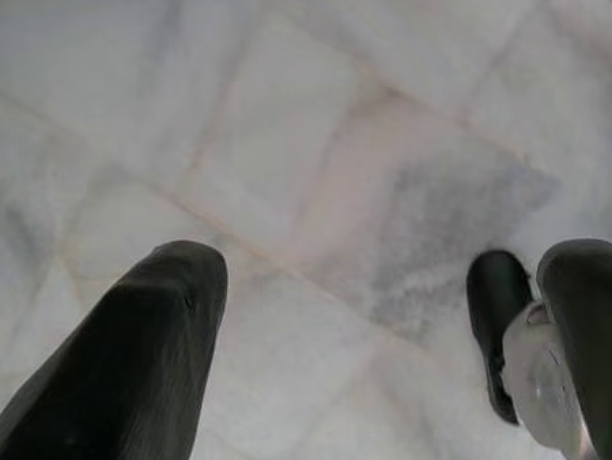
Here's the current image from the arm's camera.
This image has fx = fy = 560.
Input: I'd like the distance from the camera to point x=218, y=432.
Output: 68.1 cm.
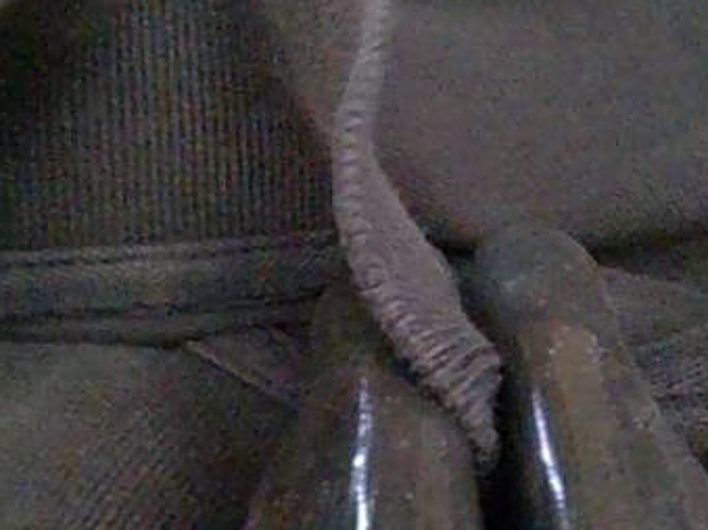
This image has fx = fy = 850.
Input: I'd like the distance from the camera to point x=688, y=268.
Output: 10.5 cm.
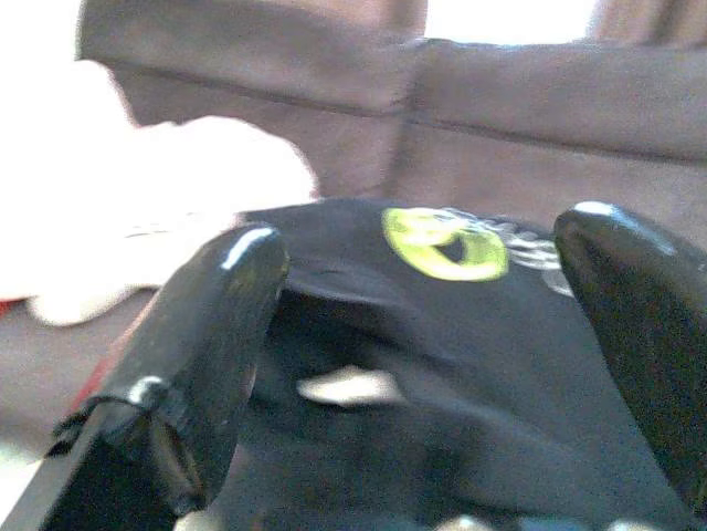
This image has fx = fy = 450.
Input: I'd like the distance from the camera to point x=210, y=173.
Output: 74.4 cm.
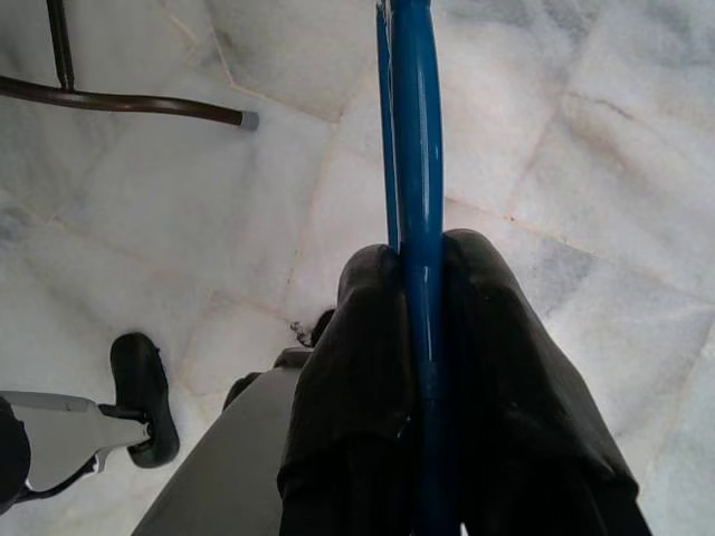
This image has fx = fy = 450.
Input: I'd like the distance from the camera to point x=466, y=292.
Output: 7.3 cm.
